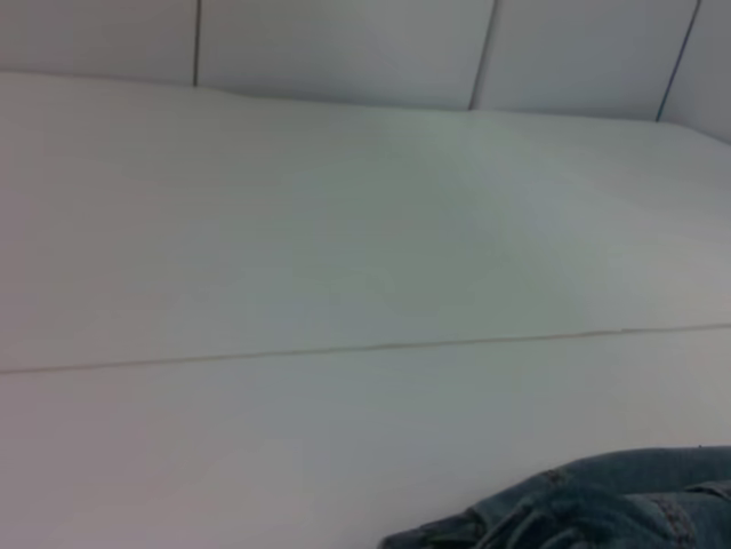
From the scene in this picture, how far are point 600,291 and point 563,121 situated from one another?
1.969 ft

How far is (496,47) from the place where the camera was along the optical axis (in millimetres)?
1014

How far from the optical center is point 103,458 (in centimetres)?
30.4

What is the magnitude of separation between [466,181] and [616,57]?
21.53 inches

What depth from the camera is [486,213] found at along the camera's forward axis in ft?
2.157

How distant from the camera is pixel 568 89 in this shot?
110.6 centimetres

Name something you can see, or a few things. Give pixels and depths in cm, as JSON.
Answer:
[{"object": "white wall", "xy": [344, 45], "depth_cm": 92.8}]

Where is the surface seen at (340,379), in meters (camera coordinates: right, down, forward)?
(-0.009, 0.055, 0.383)

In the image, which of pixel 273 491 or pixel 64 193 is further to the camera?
pixel 64 193

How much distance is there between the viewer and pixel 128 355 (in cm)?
37.2

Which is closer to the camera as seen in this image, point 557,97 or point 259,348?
point 259,348

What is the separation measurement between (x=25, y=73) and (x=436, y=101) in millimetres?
539

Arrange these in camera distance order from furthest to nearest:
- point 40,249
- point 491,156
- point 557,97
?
point 557,97 > point 491,156 > point 40,249

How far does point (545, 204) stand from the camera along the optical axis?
70.7 cm

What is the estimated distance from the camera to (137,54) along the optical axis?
0.854 meters

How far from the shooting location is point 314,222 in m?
0.572

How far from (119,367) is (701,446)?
1.034ft

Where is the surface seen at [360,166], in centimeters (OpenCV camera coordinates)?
(0.3, -11.7, 72.1)
